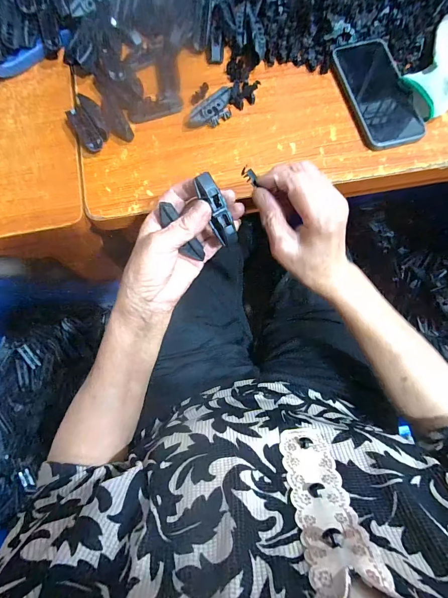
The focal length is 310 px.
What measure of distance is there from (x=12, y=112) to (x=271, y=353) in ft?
1.631

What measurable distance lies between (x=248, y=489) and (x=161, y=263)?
200mm

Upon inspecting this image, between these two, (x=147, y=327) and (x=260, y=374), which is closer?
(x=147, y=327)

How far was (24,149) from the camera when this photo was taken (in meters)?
0.416

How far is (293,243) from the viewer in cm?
28.7

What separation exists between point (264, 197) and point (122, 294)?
0.166 metres

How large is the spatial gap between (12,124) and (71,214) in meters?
0.171

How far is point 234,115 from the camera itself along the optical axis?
420 millimetres

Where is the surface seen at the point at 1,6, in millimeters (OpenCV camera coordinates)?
(-295, -388, 411)

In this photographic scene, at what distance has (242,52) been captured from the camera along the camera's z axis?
438 mm

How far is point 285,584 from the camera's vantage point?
6.39 inches

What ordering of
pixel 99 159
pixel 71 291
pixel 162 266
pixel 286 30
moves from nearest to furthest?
pixel 162 266, pixel 99 159, pixel 286 30, pixel 71 291

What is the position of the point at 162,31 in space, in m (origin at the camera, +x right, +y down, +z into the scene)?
(-0.087, -0.381, 0.442)

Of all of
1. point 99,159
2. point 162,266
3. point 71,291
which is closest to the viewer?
point 162,266

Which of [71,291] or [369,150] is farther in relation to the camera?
[71,291]

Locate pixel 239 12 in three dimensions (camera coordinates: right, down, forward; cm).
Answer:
(2.2, -40.4, 43.8)

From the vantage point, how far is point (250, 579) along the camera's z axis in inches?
6.57

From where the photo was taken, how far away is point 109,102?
407mm

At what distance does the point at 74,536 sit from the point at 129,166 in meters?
0.384

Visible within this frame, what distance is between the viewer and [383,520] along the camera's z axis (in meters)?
0.199

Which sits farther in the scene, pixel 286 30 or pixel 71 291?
pixel 71 291

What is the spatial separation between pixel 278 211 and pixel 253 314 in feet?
0.681

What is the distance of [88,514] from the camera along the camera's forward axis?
206 millimetres
